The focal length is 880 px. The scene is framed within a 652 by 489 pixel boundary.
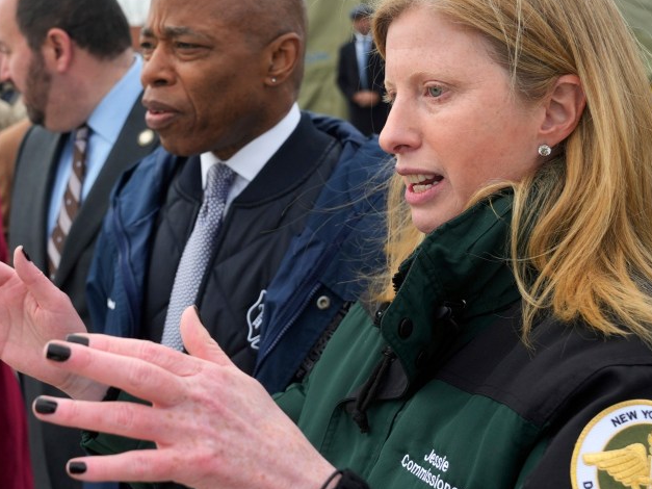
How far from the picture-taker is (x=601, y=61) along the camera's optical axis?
1.45 metres

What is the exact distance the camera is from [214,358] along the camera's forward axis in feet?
3.95

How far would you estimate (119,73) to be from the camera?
362 cm

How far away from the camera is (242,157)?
8.08ft

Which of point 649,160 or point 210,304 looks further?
point 210,304

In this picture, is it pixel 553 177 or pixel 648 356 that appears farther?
pixel 553 177

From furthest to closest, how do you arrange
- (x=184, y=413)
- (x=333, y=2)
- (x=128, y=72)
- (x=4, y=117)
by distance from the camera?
(x=333, y=2)
(x=4, y=117)
(x=128, y=72)
(x=184, y=413)

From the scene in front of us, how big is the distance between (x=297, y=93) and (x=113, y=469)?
5.72ft

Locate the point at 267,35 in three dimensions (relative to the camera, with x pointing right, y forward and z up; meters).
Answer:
(-0.16, 2.45, 0.58)

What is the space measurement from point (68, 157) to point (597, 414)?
281 centimetres

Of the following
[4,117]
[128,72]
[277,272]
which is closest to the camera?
[277,272]

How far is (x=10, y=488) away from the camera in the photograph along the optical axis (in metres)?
3.24

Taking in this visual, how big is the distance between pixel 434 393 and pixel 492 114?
0.46m

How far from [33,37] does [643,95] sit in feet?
8.93

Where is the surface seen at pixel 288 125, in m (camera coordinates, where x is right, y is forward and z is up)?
(-0.11, 2.51, 0.34)

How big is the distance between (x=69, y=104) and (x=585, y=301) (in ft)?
8.74

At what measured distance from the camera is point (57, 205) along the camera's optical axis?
11.2 feet

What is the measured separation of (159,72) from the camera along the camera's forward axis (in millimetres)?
2420

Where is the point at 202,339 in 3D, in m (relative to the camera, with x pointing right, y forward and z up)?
(-0.17, 1.22, -0.13)

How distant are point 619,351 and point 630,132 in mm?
410

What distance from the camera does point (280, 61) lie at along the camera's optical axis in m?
2.49

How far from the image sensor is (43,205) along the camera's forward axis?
342 centimetres
